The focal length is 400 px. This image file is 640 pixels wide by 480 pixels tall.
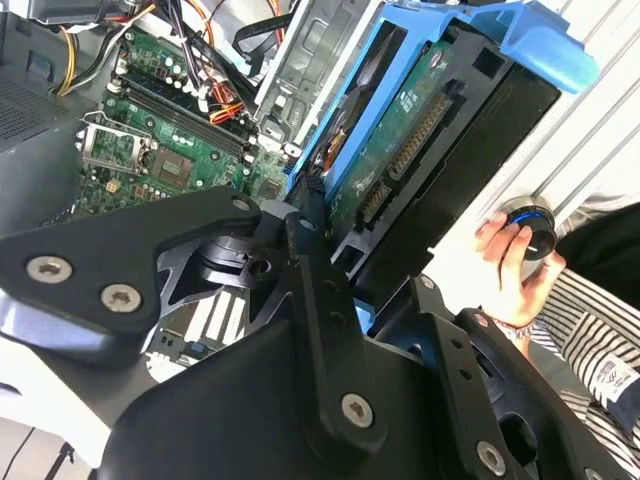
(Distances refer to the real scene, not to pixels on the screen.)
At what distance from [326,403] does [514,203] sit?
1.584 feet

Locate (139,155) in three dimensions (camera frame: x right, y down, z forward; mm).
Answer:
(-198, -92, 437)

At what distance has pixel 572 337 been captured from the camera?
677 mm

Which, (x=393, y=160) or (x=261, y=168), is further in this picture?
(x=261, y=168)

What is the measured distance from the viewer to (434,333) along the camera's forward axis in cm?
9.3

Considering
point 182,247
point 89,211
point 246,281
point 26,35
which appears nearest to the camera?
point 182,247

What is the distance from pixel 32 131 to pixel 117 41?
12.0cm

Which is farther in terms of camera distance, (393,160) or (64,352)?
(393,160)

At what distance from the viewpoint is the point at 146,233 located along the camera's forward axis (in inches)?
3.22

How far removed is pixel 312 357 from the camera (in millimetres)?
69

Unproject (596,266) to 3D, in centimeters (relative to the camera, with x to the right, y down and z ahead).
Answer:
(50.1, 5.1, 70.6)

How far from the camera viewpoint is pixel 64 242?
70 millimetres

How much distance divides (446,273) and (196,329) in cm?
33.1

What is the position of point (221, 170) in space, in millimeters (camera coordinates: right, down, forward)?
(-110, -77, 452)

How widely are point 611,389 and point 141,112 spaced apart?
752 mm

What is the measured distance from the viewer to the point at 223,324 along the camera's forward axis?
490 millimetres

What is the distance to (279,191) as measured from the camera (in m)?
0.462

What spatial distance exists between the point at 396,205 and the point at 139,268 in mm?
74

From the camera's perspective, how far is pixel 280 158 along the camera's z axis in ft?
1.448

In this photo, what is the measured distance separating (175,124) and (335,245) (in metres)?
0.351

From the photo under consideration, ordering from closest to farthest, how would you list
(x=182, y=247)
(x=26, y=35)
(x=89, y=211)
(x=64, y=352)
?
1. (x=64, y=352)
2. (x=182, y=247)
3. (x=26, y=35)
4. (x=89, y=211)

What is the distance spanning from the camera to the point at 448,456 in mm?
66

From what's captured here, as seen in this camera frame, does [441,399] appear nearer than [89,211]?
Yes
